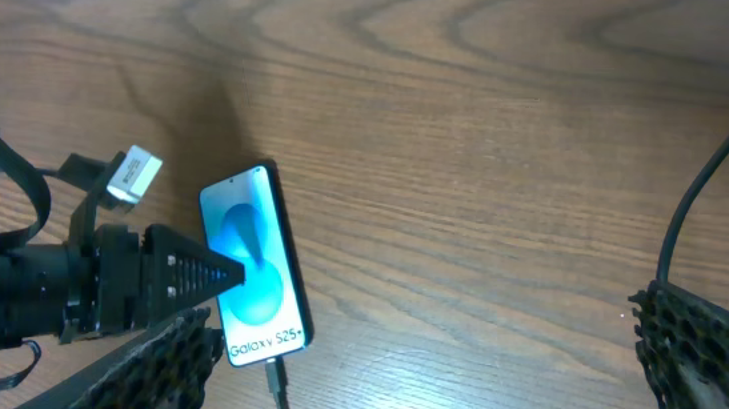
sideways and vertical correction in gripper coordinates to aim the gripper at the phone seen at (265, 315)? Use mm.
left by 115 millimeters, down by 176 millimeters
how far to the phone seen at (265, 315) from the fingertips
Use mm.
287 millimeters
